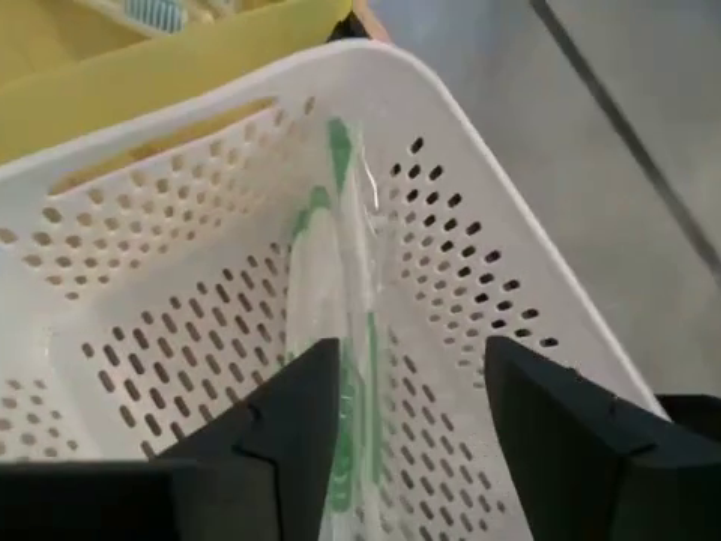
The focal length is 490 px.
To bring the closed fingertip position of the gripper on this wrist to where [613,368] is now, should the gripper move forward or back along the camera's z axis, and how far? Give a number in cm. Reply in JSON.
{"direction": "forward", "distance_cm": 3.8}

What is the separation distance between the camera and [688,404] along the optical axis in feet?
0.76

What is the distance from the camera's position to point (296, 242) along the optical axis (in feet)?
0.66

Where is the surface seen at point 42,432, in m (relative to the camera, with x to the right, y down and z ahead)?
(-0.093, 0.047, 0.144)

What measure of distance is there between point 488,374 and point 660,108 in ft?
6.09

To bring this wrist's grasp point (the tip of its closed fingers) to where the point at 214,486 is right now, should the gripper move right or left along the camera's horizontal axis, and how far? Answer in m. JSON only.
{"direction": "left", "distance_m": 0.026}

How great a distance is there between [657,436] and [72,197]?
5.11 inches

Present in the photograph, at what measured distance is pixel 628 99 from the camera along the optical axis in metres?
1.55

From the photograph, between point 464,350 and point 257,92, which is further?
point 464,350

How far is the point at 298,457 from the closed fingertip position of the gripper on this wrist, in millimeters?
47

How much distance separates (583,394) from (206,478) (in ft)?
0.19

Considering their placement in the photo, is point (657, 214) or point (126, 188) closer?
point (126, 188)

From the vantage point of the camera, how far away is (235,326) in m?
0.19

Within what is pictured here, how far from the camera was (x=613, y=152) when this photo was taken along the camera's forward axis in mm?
1461

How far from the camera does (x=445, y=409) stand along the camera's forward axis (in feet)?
0.67

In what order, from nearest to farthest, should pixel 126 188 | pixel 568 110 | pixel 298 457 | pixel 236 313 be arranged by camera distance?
pixel 298 457
pixel 126 188
pixel 236 313
pixel 568 110

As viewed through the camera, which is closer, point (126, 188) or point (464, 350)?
point (126, 188)

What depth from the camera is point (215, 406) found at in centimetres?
18.0

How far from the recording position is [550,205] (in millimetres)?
1330

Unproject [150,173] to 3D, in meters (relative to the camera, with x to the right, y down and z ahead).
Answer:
(-0.056, -0.026, 0.132)

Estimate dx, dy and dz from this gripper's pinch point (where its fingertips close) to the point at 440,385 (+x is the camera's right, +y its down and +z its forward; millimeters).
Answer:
(20, 30, 97)

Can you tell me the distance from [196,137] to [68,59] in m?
0.11

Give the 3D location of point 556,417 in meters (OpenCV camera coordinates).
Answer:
(0.030, 0.022, 0.072)

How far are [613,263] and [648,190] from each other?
0.31 meters

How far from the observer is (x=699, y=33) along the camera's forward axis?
1761 millimetres

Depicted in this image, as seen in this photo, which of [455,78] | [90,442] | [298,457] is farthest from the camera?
[455,78]

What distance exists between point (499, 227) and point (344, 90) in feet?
0.21
